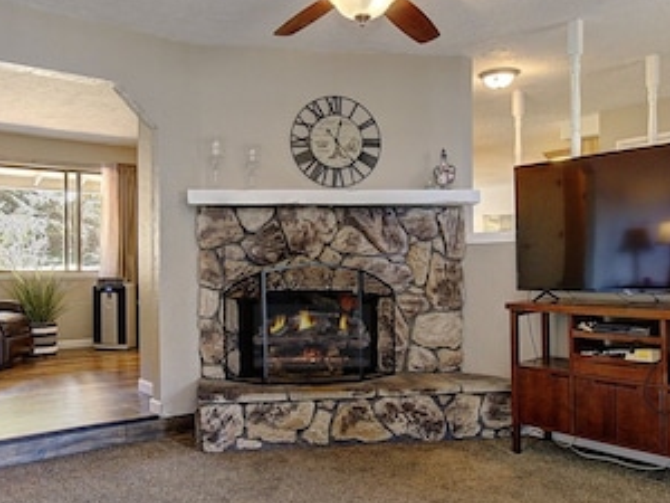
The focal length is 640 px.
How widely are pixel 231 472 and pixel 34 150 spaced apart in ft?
17.8

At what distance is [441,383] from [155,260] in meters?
2.10

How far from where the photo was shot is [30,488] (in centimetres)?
317

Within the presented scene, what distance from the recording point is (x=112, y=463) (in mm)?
3581

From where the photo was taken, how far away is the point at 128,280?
7.59m

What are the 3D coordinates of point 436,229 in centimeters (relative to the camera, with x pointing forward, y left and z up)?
(474, -73, 16)

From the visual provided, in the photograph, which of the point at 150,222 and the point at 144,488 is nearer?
the point at 144,488

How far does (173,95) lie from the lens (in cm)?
435

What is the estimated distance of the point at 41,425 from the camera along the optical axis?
3891 mm

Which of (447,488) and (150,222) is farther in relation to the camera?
(150,222)

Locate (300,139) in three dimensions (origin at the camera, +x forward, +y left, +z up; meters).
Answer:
(4.64, 0.26, 0.80)

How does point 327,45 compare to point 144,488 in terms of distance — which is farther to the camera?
point 327,45

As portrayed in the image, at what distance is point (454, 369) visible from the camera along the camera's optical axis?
4.73 meters

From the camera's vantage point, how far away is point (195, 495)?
3.12m

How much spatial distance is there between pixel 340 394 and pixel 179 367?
3.67 ft

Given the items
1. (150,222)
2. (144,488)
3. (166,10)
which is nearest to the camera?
(144,488)

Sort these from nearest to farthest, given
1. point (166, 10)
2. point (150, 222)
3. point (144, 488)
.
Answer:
1. point (144, 488)
2. point (166, 10)
3. point (150, 222)

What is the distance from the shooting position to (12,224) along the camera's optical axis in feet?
24.2

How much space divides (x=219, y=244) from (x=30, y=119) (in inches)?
133

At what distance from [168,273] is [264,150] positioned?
43.5 inches

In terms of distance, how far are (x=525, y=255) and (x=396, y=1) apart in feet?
6.40

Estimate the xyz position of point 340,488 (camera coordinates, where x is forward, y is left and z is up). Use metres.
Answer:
(3.24, -0.02, -1.21)

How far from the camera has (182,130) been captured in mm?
4382
